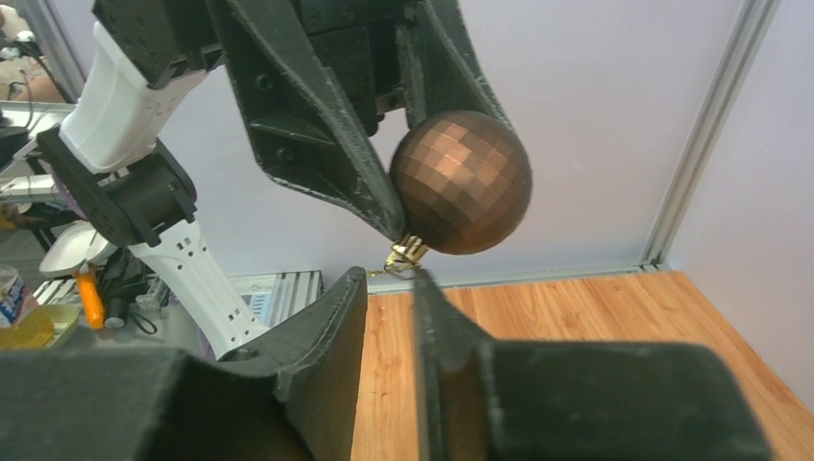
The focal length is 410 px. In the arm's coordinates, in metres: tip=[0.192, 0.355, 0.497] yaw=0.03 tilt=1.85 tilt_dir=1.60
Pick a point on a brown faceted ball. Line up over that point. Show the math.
Brown faceted ball: at (459, 167)
Going straight down, the gripper lands at: (386, 277)
Gap right in the image ≈ 0.024 m
Gap up in the image ≈ -0.006 m, ignoring height (the point only appears above the landing spot because of the viewpoint)
Image right, in the arm's axes = (cos(yaw), sin(yaw)) = (cos(0.03), sin(0.03)) = (1.000, 0.030)
Image up, in the arm's axes = (-sin(yaw), cos(yaw)) = (-0.030, 1.000)
Move = gap right · image right + gap up · image up = 0.024 · (1.000, 0.030) + (-0.006) · (-0.030, 1.000) = (0.024, -0.005) m
Goal = tip + move = (0.192, 0.355) + (0.024, -0.005) = (0.216, 0.350) m
Distance to move = √(0.024² + (-0.005)²) = 0.025 m
Lined up before moving (within 0.02 m)? 0.025 ≥ 0.02, so no
